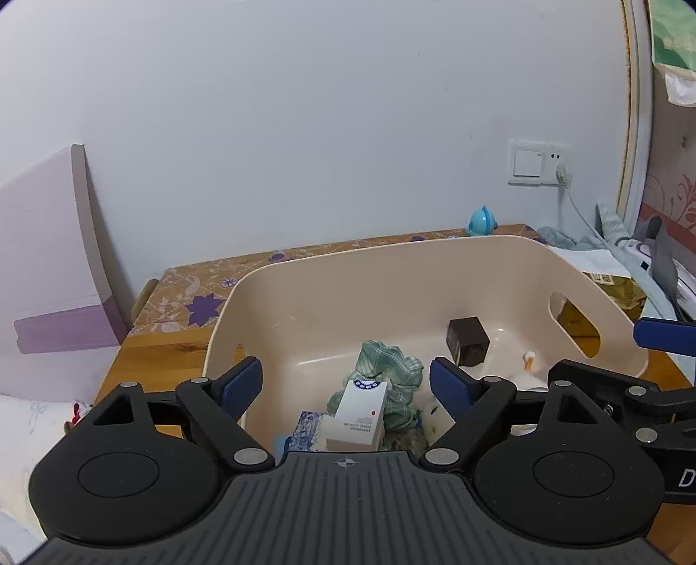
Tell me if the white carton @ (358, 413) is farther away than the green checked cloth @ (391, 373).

No.

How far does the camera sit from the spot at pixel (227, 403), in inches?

4.1 inches.

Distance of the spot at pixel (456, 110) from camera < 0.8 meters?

Yes.

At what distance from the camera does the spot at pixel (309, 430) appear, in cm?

22.1 centimeters.

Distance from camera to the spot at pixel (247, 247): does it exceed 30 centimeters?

Yes.

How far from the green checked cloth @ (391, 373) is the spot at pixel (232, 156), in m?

0.424 meters.

